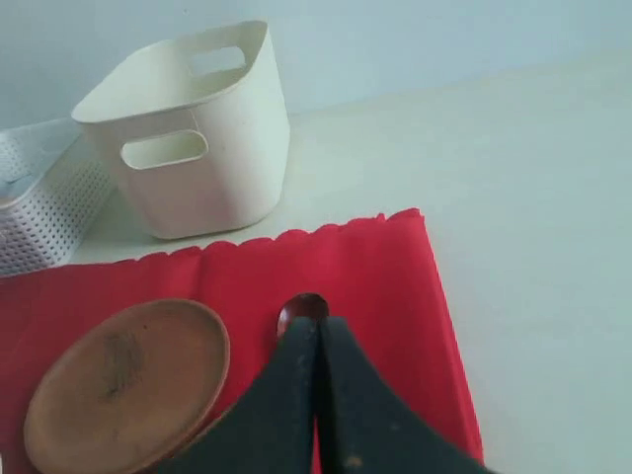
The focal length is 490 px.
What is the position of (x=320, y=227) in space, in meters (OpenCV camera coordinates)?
(0.006, 0.009, 0.472)

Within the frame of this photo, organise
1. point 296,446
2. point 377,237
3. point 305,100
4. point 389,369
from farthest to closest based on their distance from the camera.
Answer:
1. point 305,100
2. point 377,237
3. point 389,369
4. point 296,446

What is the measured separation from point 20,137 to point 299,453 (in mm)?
715

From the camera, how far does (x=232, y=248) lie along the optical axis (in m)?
0.470

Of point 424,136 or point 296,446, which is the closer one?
point 296,446

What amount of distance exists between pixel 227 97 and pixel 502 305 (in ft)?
0.904

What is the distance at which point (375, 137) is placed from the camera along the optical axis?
0.593 meters

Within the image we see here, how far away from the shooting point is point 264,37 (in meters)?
0.514

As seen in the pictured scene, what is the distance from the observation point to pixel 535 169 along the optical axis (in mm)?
472

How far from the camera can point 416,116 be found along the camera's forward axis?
2.016 feet

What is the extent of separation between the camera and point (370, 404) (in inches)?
3.10

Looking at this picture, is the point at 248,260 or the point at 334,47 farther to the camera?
the point at 334,47

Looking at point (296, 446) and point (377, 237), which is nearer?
point (296, 446)

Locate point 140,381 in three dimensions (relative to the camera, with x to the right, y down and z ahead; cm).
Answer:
(-12.7, 12.0, 35.9)

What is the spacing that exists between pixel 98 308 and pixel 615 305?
1.355 feet

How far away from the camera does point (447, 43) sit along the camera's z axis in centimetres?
63.8

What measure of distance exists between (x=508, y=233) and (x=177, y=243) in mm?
322

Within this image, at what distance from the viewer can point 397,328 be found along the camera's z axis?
0.346 m

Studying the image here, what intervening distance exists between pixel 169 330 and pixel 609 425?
30.6 centimetres

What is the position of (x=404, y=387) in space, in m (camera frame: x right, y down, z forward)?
(0.057, 0.107, 0.309)

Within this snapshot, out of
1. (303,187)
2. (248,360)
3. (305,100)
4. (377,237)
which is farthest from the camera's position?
(305,100)

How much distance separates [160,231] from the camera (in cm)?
50.6

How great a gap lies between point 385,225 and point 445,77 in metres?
0.320
